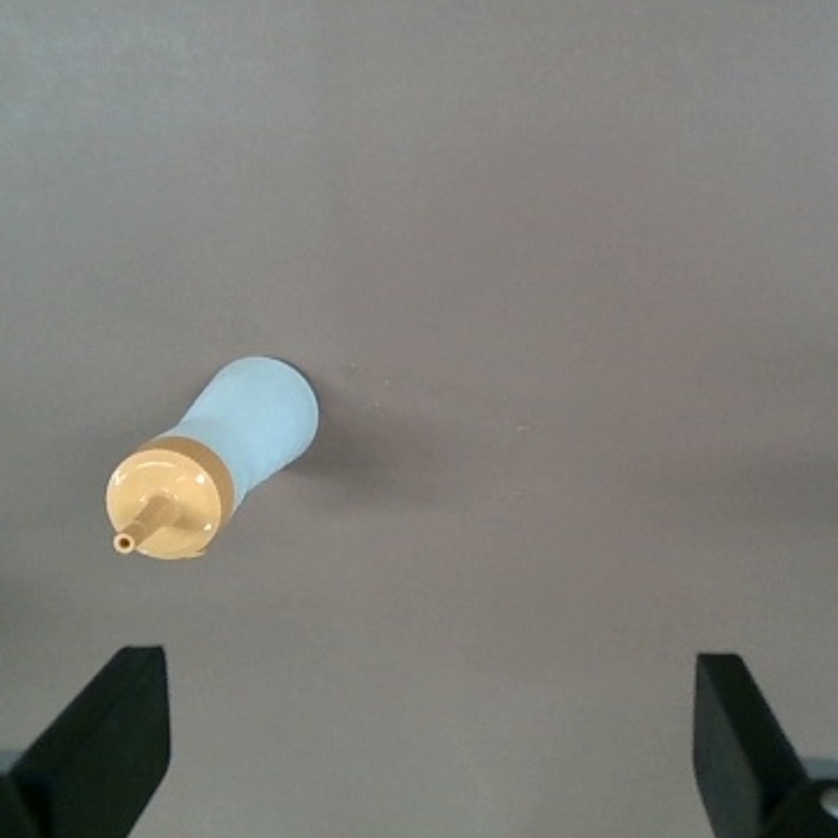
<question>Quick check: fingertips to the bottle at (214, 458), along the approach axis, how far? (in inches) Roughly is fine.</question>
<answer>10 in</answer>
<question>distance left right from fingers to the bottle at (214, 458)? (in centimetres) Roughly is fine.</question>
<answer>12 cm left</answer>
